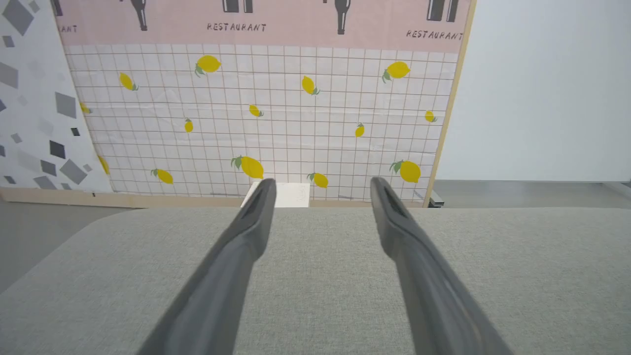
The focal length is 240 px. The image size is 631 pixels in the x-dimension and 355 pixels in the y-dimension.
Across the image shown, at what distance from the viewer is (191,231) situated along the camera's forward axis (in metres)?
0.338

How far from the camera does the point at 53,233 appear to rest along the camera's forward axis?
2.730ft

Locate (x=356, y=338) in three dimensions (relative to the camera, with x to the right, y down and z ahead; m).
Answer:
(0.037, 0.148, 0.205)

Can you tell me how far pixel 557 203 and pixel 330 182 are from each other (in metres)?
1.023

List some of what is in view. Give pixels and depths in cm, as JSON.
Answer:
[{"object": "lemon-patterned wall panel", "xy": [276, 114], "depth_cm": 80.0}]

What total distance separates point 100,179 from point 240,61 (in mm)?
732

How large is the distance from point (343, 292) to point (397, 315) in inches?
2.15

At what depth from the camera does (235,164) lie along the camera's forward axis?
88.1cm

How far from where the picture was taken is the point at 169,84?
29.79 inches

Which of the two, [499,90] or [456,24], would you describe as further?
[499,90]

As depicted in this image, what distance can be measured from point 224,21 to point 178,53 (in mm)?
174

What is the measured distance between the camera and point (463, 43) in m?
0.714

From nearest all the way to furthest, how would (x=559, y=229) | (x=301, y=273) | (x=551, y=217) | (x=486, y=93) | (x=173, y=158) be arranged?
1. (x=301, y=273)
2. (x=559, y=229)
3. (x=551, y=217)
4. (x=173, y=158)
5. (x=486, y=93)

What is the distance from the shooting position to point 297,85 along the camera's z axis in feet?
2.499

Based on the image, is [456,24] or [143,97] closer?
[456,24]

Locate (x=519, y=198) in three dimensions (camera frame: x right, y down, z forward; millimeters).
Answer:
(938, 143, 1064)

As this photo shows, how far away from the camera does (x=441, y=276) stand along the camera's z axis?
0.061 metres

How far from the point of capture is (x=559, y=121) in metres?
0.997
